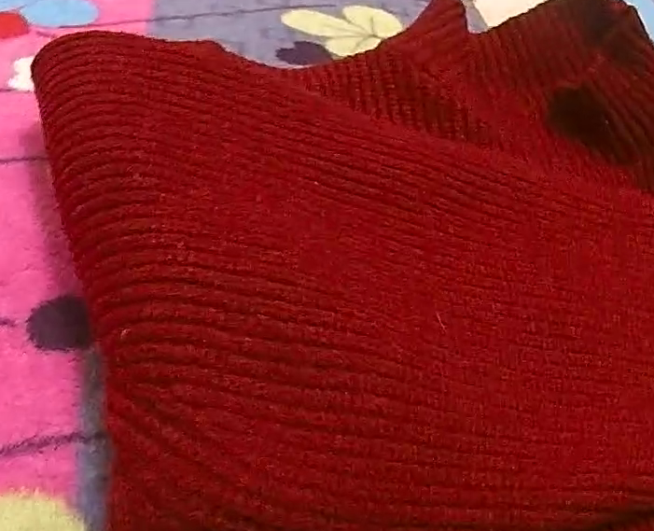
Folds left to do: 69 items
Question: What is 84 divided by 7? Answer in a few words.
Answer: It is 12.

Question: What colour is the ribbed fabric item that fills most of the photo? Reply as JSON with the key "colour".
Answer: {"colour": "red"}

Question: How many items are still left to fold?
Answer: 69 items

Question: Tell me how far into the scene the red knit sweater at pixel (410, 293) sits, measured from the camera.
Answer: approximately 189 millimeters

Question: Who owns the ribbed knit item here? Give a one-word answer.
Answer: Unknown

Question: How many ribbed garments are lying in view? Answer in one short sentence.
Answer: There is one ribbed garment in view.

